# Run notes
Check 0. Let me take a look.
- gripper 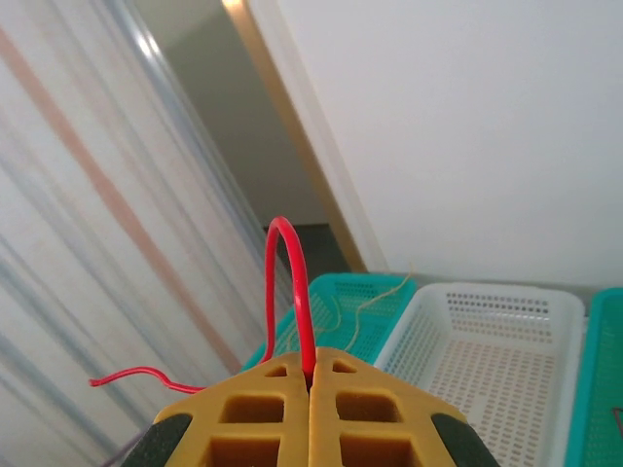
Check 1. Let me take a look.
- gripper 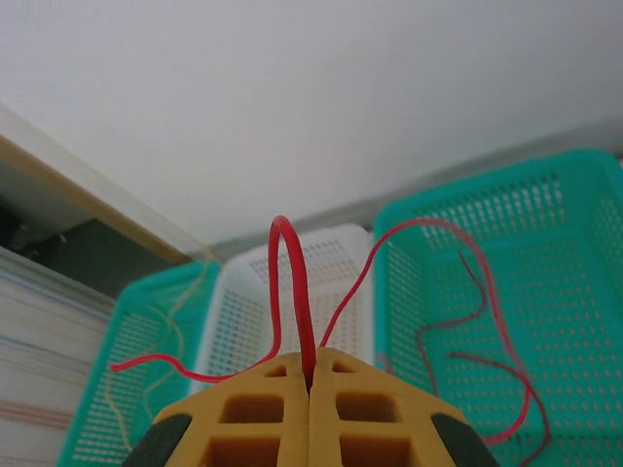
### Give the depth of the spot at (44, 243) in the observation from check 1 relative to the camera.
366.4 cm, roughly.

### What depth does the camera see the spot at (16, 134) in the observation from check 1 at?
I'd estimate 59.1 cm.

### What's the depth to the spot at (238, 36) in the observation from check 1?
Around 42.6 cm.

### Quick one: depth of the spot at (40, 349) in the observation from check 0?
Maybe 67.8 cm.

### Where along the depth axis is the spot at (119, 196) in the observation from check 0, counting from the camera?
Maybe 78.5 cm.

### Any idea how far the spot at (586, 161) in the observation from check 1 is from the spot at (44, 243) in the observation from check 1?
Close to 433.6 cm.

